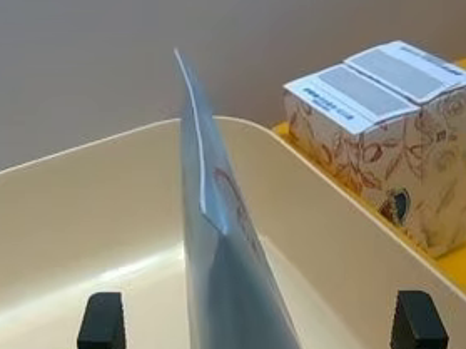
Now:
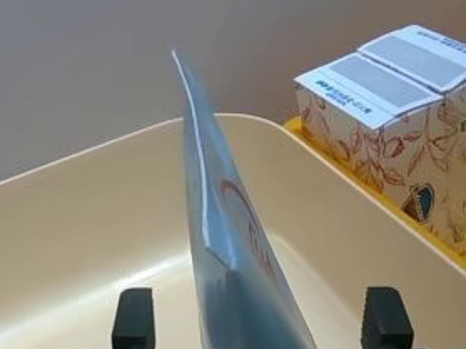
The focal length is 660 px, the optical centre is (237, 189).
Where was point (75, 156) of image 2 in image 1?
[73, 150]
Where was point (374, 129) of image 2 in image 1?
[355, 134]
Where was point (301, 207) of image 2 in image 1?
[285, 208]
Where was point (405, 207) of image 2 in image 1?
[382, 210]
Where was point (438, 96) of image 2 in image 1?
[416, 107]
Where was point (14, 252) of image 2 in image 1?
[9, 240]
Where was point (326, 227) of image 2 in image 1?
[308, 227]
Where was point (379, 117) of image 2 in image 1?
[361, 124]
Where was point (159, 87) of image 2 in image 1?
[155, 89]
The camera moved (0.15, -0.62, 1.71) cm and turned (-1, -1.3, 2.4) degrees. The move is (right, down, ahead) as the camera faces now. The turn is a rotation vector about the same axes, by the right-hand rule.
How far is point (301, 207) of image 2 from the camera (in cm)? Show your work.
Same point in image 1: (285, 208)
Lens distortion: small
Without the rotation = (285, 208) rotated by (1, 1.3, -2.4) degrees = (301, 194)
Disparity in y = 194 − 207 = -13 px
Pixels from centre = 194 − 189 = 5 px
Depth = (focal length × move down − pixels from centre × move ahead) ÷ disparity = (660 × (-0.62) − 5 × 1.71) ÷ (-13) = (-409.2 − 8.55) ÷ (-13) = -417.75 ÷ (-13) = 32.1 cm
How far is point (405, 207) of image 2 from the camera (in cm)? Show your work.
Same point in image 1: (382, 210)
Lens distortion: small
Without the rotation = (382, 210) rotated by (1, 1.3, -2.4) degrees = (398, 192)
Disparity in y = 192 − 207 = -15 px
Pixels from centre = 192 − 189 = 3 px
Depth = (focal length × move down − pixels from centre × move ahead) ÷ disparity = (660 × (-0.62) − 3 × 1.71) ÷ (-15) = (-409.2 − 5.13) ÷ (-15) = -414.33 ÷ (-15) = 27.6 cm
